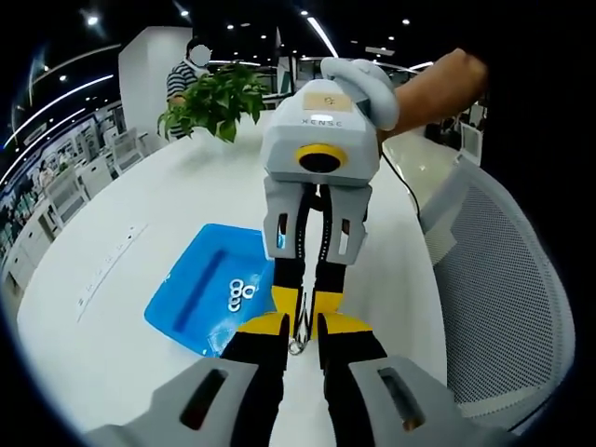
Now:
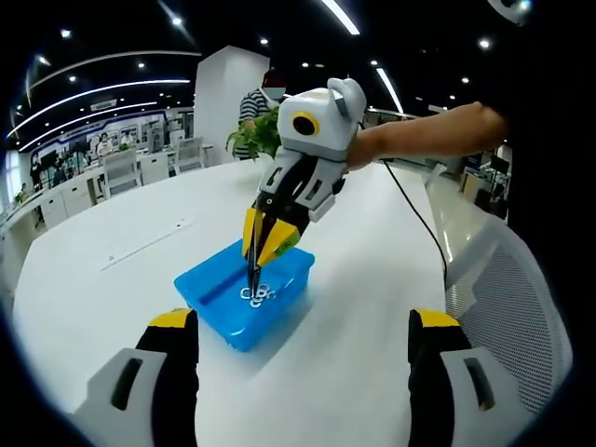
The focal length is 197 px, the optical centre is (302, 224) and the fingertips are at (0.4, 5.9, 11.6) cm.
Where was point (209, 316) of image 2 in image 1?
[188, 339]
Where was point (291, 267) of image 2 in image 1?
[258, 251]
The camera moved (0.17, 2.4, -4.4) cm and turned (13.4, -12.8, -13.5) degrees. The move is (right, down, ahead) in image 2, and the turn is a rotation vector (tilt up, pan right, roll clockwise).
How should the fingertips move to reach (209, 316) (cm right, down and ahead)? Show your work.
In image 1: (188, 339)
Lens distortion: too large to triangulate
Depth by eye ≈ 17.3 cm
Right of the camera ≈ -9.6 cm
Down from the camera ≈ 9.5 cm
From the fingertips = (right, down, depth) - fingertips = (-9.6, 9.5, 17.3) - (0.4, 5.9, 11.6) = (-10.0, 3.6, 5.7) cm
Would the fingertips close on that exact spot? no
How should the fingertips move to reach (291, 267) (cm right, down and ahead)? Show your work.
In image 1: (258, 251)
Lens distortion: small
Without the rotation = (258, 251) rotated by (-13.4, 12.8, 13.5) degrees = (291, 292)
Shift in y = 292 - 267 = 25 px
Pixels from centre = 292 - 224 = 68 px
Depth = (focal length · move down - pixels from centre · move ahead) / shift = (197 · 2.4 - 68 · (-4.4)) / 25 = (472.8 - (-299.2)) / 25 = 772 / 25 = 30.9 cm
Right of the camera ≈ -1.6 cm
Down from the camera ≈ 6.9 cm
From the fingertips = (right, down, depth) - fingertips = (-1.6, 6.9, 30.9) - (0.4, 5.9, 11.6) = (-2.0, 1.0, 19.3) cm
Would the fingertips close on that exact spot? no
